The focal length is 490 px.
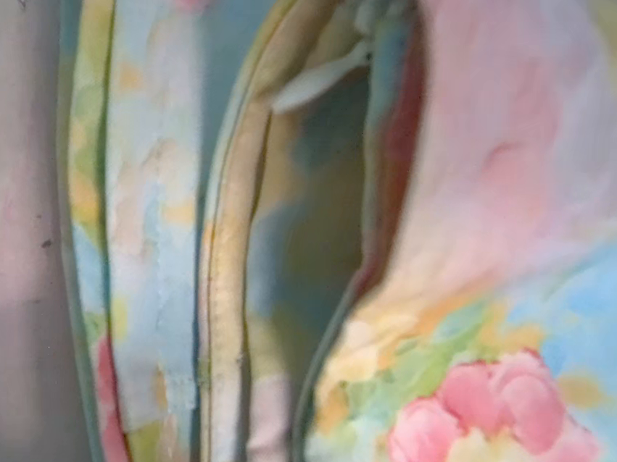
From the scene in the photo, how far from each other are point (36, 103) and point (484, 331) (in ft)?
0.32

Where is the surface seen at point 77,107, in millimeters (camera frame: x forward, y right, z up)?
(91, -46, 23)

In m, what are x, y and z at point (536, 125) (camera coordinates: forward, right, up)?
(0.093, 0.033, 0.015)

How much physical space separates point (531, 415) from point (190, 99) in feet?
0.29

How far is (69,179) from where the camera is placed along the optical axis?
0.09 meters

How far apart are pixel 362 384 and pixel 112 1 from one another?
8.8 cm

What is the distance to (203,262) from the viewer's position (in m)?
0.09

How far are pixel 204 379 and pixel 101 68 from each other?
6.2 cm

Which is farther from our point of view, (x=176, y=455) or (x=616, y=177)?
(x=616, y=177)

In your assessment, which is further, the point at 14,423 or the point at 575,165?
the point at 575,165

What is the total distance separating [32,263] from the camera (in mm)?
86

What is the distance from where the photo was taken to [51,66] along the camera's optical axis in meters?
0.10

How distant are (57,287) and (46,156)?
0.03 m

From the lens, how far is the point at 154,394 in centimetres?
8.5

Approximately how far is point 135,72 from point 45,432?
2.75 inches

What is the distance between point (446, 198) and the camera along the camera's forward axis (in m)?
0.09

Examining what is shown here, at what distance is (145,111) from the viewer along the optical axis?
0.10m

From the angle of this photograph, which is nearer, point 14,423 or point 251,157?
point 14,423

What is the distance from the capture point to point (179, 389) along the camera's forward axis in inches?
3.43

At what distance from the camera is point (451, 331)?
0.326 ft

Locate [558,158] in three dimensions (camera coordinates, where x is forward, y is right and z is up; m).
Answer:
(0.096, 0.037, 0.010)
